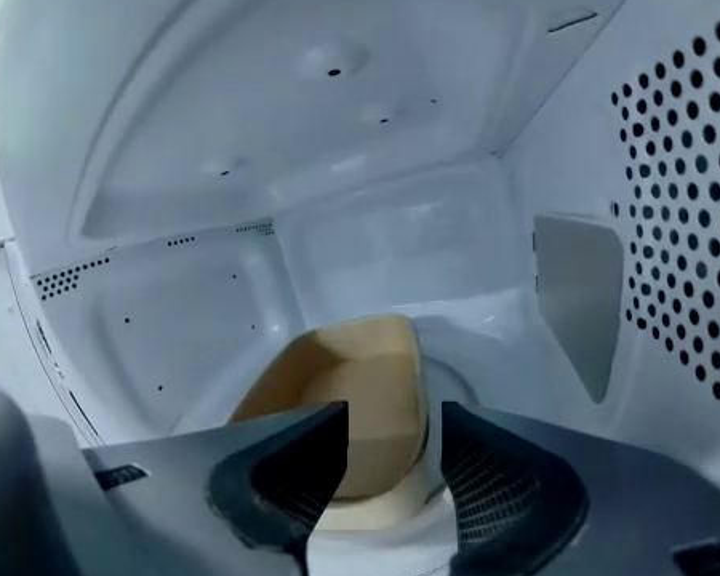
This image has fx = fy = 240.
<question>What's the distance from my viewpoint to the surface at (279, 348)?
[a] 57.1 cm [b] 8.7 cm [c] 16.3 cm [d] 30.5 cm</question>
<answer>d</answer>
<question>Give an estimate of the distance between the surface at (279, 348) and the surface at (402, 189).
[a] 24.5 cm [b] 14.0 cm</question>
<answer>a</answer>
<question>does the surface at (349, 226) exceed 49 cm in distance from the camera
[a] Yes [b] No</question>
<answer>b</answer>
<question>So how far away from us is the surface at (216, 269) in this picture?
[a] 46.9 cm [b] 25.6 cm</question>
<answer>b</answer>
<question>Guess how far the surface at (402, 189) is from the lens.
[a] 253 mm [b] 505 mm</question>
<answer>a</answer>
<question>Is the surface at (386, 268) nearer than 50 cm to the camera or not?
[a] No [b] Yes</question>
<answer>b</answer>
